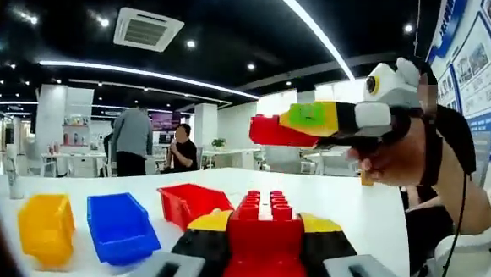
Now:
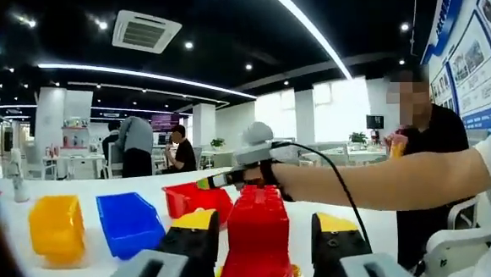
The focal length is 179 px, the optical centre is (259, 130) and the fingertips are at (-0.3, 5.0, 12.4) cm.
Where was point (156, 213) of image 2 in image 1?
[148, 216]
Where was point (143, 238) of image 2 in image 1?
[134, 243]
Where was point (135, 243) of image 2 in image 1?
[125, 248]
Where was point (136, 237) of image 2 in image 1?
[126, 242]
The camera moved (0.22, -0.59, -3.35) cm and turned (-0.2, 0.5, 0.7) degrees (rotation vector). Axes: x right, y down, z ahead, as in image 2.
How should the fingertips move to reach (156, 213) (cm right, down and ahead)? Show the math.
Same point in image 1: (148, 216)
Lens distortion: too large to triangulate
Depth ≈ 26.3 cm
Right of the camera ≈ -18.7 cm
Down from the camera ≈ 15.0 cm
Offset = (right, down, depth) - fingertips = (-18.7, 15.0, 26.3) - (-0.3, 5.0, 12.4) = (-18.4, 10.0, 13.9) cm
Would closing now pinch that exact spot? no
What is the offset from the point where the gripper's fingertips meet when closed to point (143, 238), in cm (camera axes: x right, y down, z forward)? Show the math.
Same point in image 1: (134, 243)
Lens distortion: too large to triangulate
Depth ≈ 20.8 cm
Right of the camera ≈ -19.0 cm
Down from the camera ≈ 17.6 cm
Offset = (right, down, depth) - fingertips = (-19.0, 17.6, 20.8) - (-0.3, 5.0, 12.4) = (-18.7, 12.6, 8.4) cm
Would closing now pinch that exact spot? no
